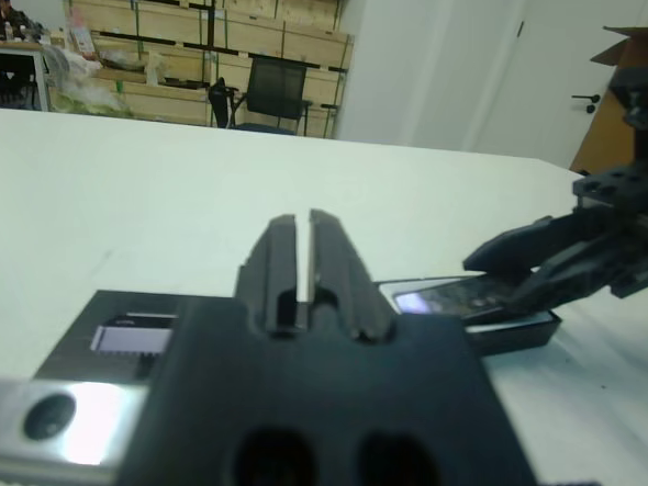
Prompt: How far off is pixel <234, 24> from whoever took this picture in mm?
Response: 2072mm

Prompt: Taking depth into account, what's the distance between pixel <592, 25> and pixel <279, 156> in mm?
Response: 2283mm

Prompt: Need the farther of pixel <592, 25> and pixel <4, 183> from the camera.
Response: pixel <592, 25>

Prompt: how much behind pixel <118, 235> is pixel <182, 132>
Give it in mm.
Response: 299mm

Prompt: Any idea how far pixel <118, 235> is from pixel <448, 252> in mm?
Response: 272mm

